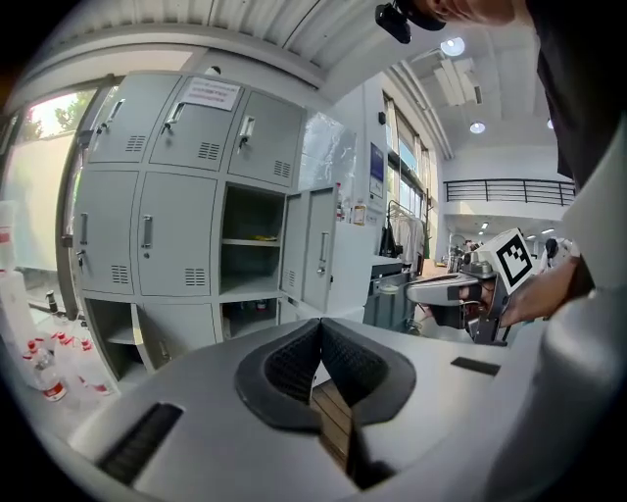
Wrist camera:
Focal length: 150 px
Euclidean distance the spot at column 403, row 140 to the spot at column 276, row 125 (mm):
4248
estimated depth of the spot at column 370, row 363 (mm):
63
the spot at column 216, row 299 depth (from camera) (mm):
477
